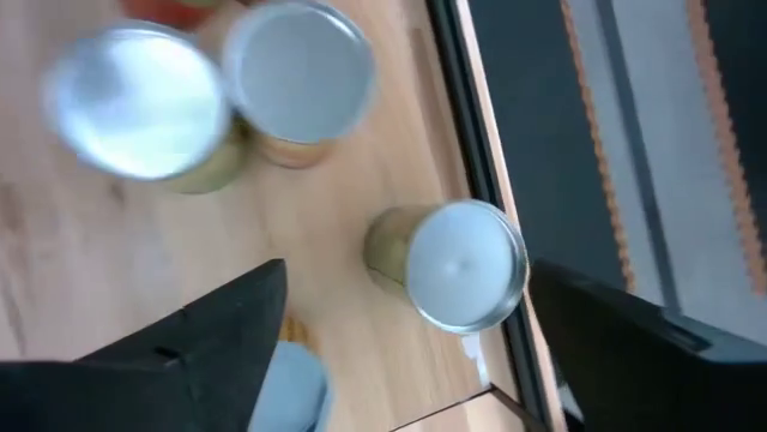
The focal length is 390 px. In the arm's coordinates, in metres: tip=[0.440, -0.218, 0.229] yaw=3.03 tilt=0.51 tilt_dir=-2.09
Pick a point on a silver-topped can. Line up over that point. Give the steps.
Silver-topped can: at (461, 264)
Going straight down, the gripper lands at: (341, 266)
Gap right in the image ≈ 0.049 m
Gap up in the image ≈ 0.003 m
Image right, in the arm's axes = (cos(yaw), sin(yaw)) = (cos(3.03), sin(3.03)) = (-0.994, 0.111)
Image up, in the arm's axes = (-sin(yaw), cos(yaw)) = (-0.111, -0.994)
Move = gap right × image right + gap up × image up = 0.049 × (-0.994, 0.111) + 0.003 × (-0.111, -0.994) = (-0.049, 0.002) m
Target = tip + move = (0.440, -0.218) + (-0.049, 0.002) = (0.391, -0.216) m
Distance to move = √((-0.049)² + 0.002²) = 0.049 m
Lined up before moving (within 0.02 m)? 0.049 ≥ 0.02, so no
